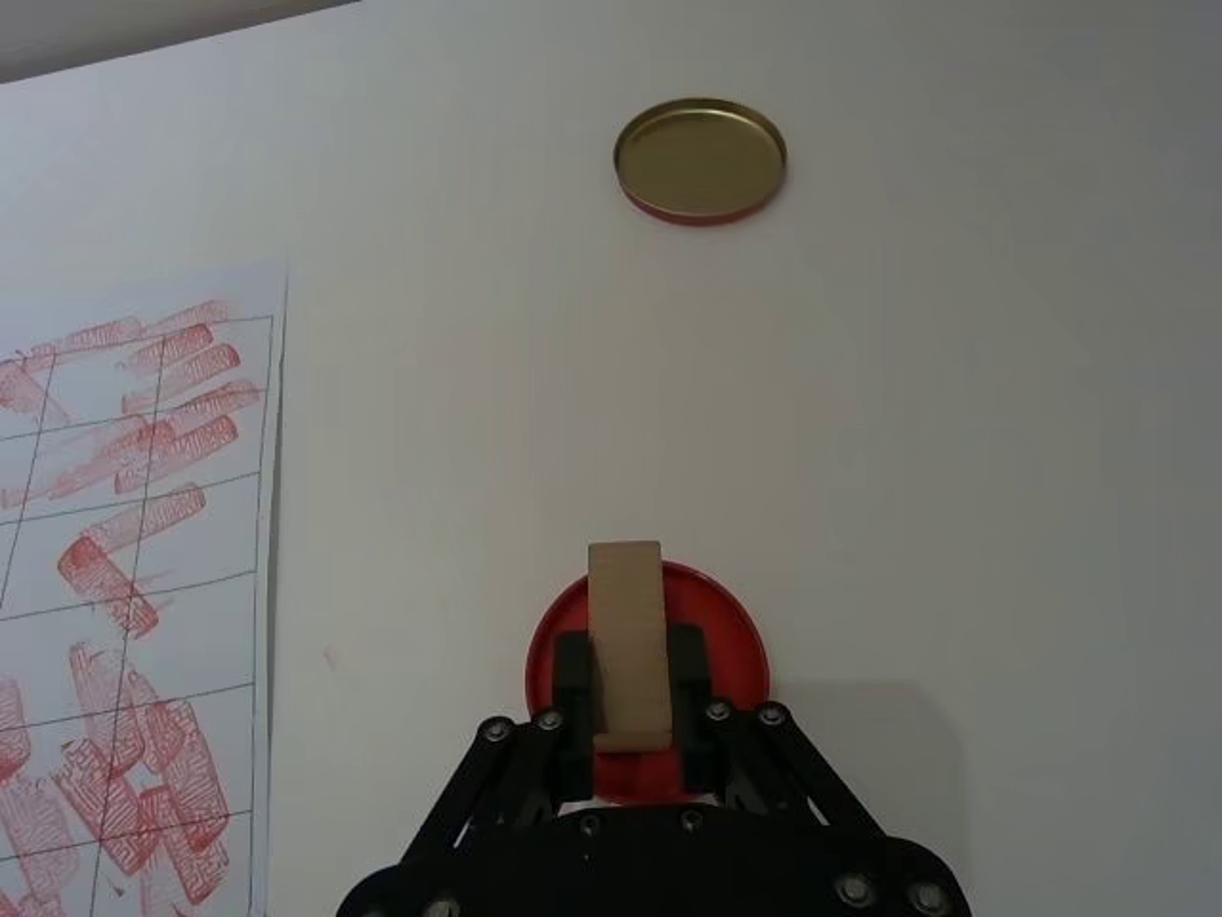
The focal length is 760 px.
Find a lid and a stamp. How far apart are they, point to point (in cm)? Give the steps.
Lid: pixel (701, 161), depth ≈ 29.2 cm
Stamp: pixel (629, 595), depth ≈ 17.0 cm
Difference across the image ≈ 15.0 cm
Depth difference = 29.2 − 17.0 = 12.2 cm
Straight-line distance = √(difference across the image² + depth difference²) = √(15.0² + 12.2²) = 19.3 cm
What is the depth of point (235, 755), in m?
0.201
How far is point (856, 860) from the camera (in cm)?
10.6
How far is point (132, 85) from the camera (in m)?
0.338
